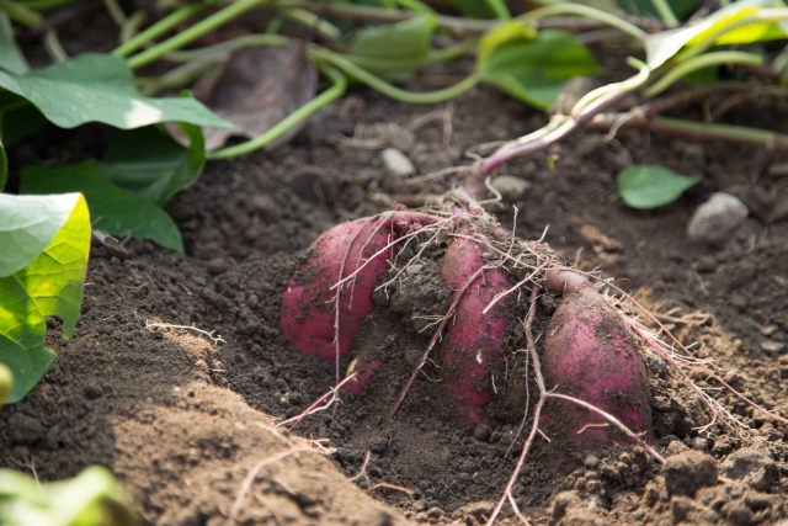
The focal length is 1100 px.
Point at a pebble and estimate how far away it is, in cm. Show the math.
Pixel: (717, 218)
Opposite edges: (688, 235), (741, 202)
Apparent size = sqrt((741 - 688)^2 + (235 - 202)^2) = 62 px
Physical size ≈ 4.9 cm
Depth = focal length * physical size / apparent size = 1100 * 4.9 / 62 = 86.9 cm
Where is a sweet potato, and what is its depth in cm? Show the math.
Pixel: (472, 327)
Opposite edges: (472, 226), (472, 428)
Apparent size = 428 - 226 = 202 px
Physical size ≈ 12.7 cm
Depth = focal length * physical size / apparent size = 1100 * 12.7 / 202 = 69.2 cm
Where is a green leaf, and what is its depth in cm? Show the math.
Pixel: (105, 202)
Opposite edges: (24, 168), (182, 242)
Apparent size = sqrt((182 - 24)^2 + (242 - 168)^2) = 174 px
Physical size ≈ 12.9 cm
Depth = focal length * physical size / apparent size = 1100 * 12.9 / 174 = 81.6 cm
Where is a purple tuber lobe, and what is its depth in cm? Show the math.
Pixel: (591, 368)
Opposite edges: (569, 270), (608, 445)
Apparent size = sqrt((608 - 569)^2 + (445 - 270)^2) = 179 px
Physical size ≈ 10.8 cm
Depth = focal length * physical size / apparent size = 1100 * 10.8 / 179 = 66.4 cm
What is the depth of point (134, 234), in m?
0.790
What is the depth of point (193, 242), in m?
0.823
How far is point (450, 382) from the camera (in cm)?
69.5
